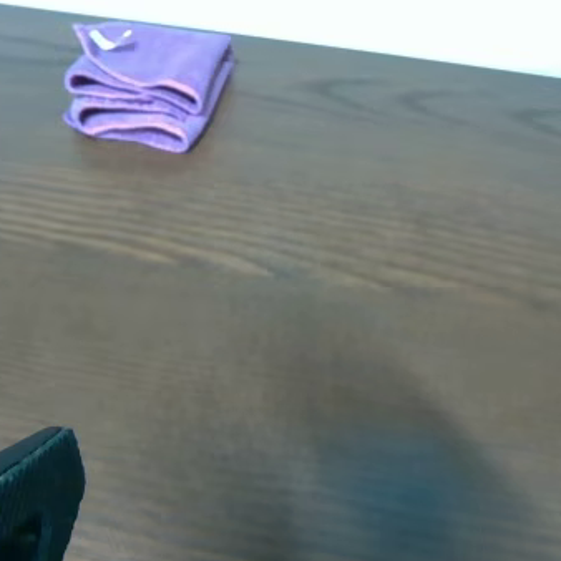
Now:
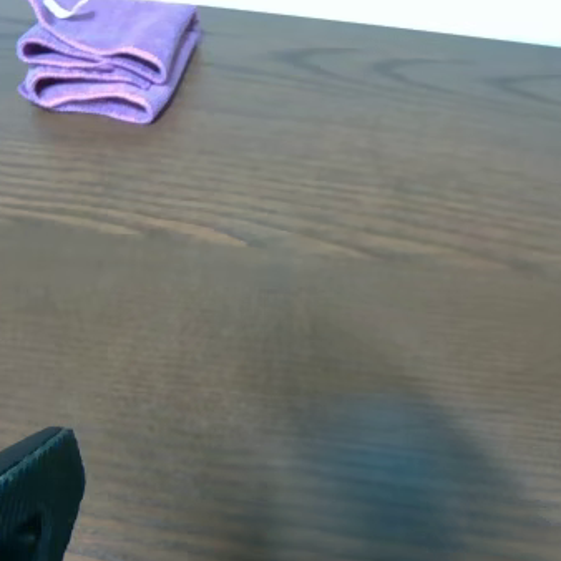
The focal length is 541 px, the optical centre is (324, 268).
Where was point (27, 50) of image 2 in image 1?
[74, 81]
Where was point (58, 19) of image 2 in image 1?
[103, 50]
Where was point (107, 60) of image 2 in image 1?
[147, 92]
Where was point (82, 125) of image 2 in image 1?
[122, 152]
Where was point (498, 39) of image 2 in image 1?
[522, 72]
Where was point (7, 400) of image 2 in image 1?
[51, 418]
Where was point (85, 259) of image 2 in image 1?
[123, 285]
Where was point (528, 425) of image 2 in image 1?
[538, 462]
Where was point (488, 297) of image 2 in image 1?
[504, 334]
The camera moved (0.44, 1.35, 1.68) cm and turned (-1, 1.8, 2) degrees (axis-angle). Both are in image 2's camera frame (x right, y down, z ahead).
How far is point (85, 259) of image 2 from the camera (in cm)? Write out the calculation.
In image 1: (123, 285)
Lens distortion: small
Without the rotation = (123, 285) rotated by (1, -1.8, -2) degrees = (104, 283)
Disparity in y = 283 - 259 = 24 px
Pixels from centre = 283 - 268 = 15 px
Depth = (focal length × move down - pixels from centre × move ahead) / disparity = (541 × 1.35 - 15 × 1.68) / 24 = (730.35 - 25.2) / 24 = 705.15 / 24 = 29.4 cm
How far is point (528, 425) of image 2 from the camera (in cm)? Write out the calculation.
In image 1: (538, 462)
Lens distortion: small
Without the rotation = (538, 462) rotated by (1, -1.8, -2) degrees = (524, 442)
Disparity in y = 442 - 425 = 17 px
Pixels from centre = 442 - 268 = 174 px
Depth = (focal length × move down - pixels from centre × move ahead) / disparity = (541 × 1.35 - 174 × 1.68) / 17 = (730.35 - 292.32) / 17 = 438.03 / 17 = 25.8 cm
